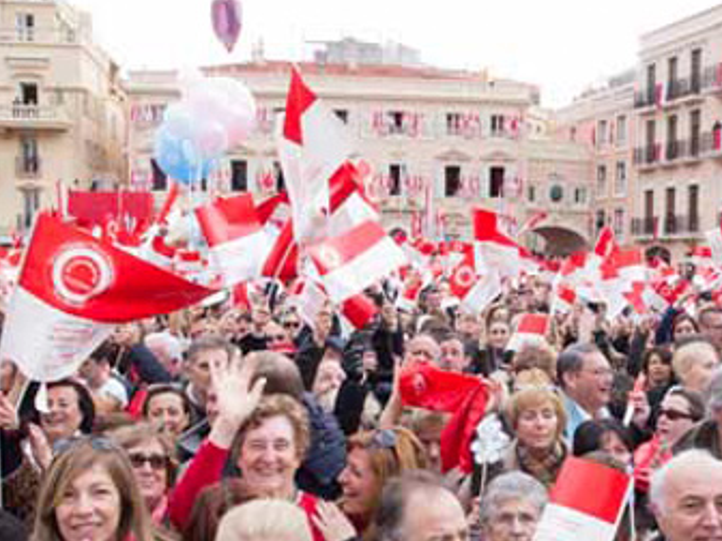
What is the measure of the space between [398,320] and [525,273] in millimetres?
8359

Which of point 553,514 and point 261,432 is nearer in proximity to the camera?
point 553,514

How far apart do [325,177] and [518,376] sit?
2338 millimetres

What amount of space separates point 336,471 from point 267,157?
50.0 meters

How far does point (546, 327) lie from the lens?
1032 cm

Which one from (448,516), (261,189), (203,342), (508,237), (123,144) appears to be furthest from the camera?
(123,144)

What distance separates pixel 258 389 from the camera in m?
4.45

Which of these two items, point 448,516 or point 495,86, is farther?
point 495,86

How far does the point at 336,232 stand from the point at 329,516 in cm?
528

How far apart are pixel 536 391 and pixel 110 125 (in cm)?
5972

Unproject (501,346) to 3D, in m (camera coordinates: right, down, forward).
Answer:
(1.56, 0.84, 11.74)

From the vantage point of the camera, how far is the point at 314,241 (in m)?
8.91

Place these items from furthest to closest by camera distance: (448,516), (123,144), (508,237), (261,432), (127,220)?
(123,144), (127,220), (508,237), (261,432), (448,516)

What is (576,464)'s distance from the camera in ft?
11.6

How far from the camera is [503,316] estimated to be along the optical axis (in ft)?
40.8

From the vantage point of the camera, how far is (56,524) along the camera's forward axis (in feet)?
12.0

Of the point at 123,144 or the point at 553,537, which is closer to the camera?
the point at 553,537

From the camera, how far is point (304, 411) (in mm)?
4927

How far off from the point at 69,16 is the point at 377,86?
16608mm

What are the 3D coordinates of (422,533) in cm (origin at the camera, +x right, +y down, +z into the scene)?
(18, 78, 314)

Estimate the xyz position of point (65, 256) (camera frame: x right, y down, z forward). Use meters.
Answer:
(-1.43, -0.06, 5.42)

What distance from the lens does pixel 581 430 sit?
5.55 meters

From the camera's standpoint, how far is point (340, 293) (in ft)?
28.8
